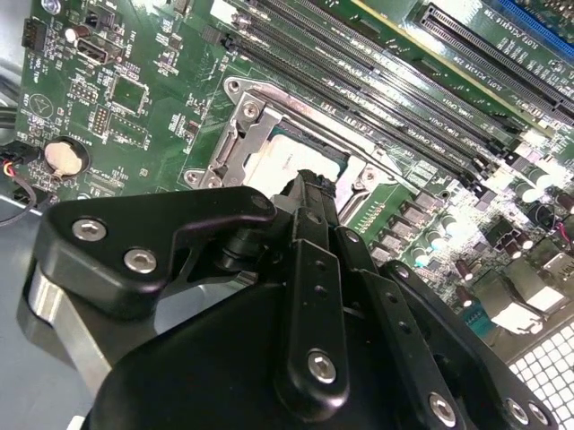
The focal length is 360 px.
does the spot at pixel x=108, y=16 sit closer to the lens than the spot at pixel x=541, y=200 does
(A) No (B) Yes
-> B
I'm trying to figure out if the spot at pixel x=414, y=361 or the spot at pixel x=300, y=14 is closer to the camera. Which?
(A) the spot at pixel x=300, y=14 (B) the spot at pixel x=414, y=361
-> B
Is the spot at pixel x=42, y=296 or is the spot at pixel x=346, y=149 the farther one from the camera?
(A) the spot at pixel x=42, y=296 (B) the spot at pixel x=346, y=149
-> B
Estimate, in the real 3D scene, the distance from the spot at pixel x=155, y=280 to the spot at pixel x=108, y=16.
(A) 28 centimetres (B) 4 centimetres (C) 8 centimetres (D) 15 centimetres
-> D
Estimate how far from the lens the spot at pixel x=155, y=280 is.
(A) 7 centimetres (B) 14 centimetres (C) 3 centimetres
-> A
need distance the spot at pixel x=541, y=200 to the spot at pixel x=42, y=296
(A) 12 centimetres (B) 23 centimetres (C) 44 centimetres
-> B
